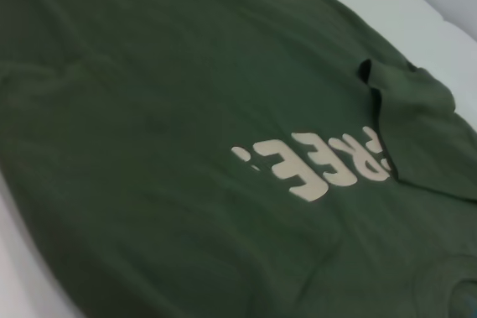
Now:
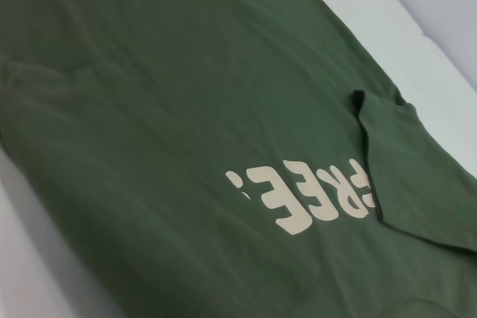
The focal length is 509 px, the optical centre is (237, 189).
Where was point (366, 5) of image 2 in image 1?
[381, 0]
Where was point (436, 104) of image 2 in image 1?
[472, 87]
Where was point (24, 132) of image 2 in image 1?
[45, 172]
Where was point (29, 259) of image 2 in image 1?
[63, 304]
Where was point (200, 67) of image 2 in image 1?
[219, 83]
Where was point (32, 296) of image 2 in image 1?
out of view
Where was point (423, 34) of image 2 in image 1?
[445, 20]
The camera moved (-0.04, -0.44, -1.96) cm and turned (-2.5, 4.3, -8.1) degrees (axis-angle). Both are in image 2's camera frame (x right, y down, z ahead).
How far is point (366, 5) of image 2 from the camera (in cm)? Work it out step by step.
Same point in image 1: (381, 0)
Lens distortion: small
Corrected for the turn = (381, 0) rotated by (2.5, -4.3, 8.1) degrees = (369, -2)
Parallax in y = -2 − 5 = -7 px, too small to triangulate
Depth ≈ 78.3 cm
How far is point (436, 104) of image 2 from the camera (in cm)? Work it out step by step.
Same point in image 1: (472, 87)
Lens distortion: small
Corrected for the turn = (472, 87) rotated by (2.5, -4.3, 8.1) degrees = (442, 98)
Parallax in x = 442 − 436 = 6 px, too small to triangulate
Depth ≈ 69.1 cm
